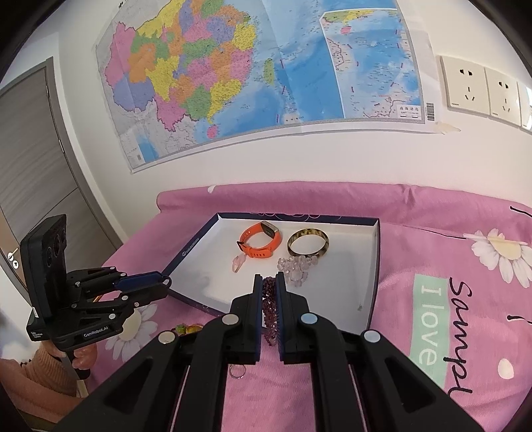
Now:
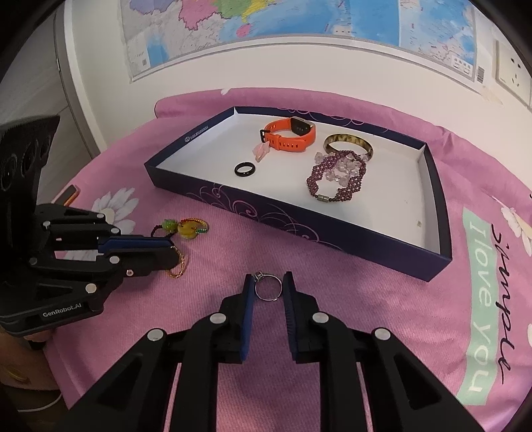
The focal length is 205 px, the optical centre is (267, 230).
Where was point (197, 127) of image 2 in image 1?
[190, 241]
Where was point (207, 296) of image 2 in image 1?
hidden
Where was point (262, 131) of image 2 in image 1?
[238, 242]
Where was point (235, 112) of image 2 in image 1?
[219, 217]
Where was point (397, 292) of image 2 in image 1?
hidden
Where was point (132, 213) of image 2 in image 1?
[154, 316]
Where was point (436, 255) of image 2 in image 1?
hidden
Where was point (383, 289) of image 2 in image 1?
hidden
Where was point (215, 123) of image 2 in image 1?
[204, 233]
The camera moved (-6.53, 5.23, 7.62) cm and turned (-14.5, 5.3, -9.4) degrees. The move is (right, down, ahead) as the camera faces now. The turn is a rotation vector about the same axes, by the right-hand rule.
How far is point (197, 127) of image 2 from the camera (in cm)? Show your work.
In image 1: (190, 241)
Lens distortion: too large to triangulate
Depth by eye ≈ 24.7 cm
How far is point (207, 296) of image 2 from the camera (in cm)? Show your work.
In image 1: hidden, so can't triangulate
Depth by eye ≈ 12.7 cm
